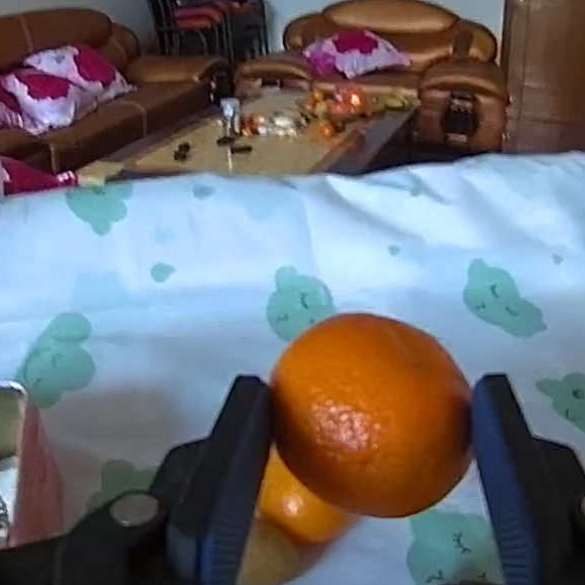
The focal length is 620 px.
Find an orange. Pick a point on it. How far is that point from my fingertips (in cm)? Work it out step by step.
Where the fingertips would meet: pixel (369, 397), depth ≈ 13.1 cm
Orange: pixel (369, 395), depth ≈ 11.3 cm
Ahead = object depth - fingertip depth = 11.3 - 13.1 = -1.8 cm
Right of the fingertips ≈ 0.0 cm
Down from the fingertips ≈ -0.5 cm
Distance = √(ahead² + right² + down²) = √((-1.8)² + 0.0² + (-0.5)²) = 1.9 cm
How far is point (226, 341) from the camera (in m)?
0.326
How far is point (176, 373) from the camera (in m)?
0.299
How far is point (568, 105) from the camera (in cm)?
420.4
